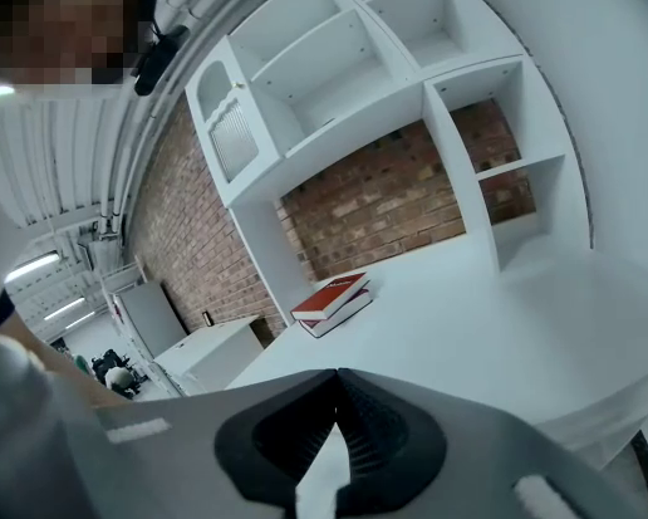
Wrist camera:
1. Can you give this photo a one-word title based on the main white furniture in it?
Shelving
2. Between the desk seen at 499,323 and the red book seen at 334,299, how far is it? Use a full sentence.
The red book seen at 334,299 and the desk seen at 499,323 are 0.393 metres apart.
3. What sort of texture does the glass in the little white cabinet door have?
Vertical ribbed lines
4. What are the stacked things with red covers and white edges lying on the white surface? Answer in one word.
Books
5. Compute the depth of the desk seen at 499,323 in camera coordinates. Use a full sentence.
The desk seen at 499,323 sits 0.243 metres from the camera.
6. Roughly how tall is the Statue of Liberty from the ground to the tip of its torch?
It stands about 93 metres tall, including its pedestal.
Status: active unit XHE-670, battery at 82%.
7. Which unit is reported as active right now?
The active unit is XHE-670.
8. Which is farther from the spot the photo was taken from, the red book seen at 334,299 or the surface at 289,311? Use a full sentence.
Ranking the red book seen at 334,299 and the surface at 289,311 by depth, the farther comes out as the surface at 289,311.
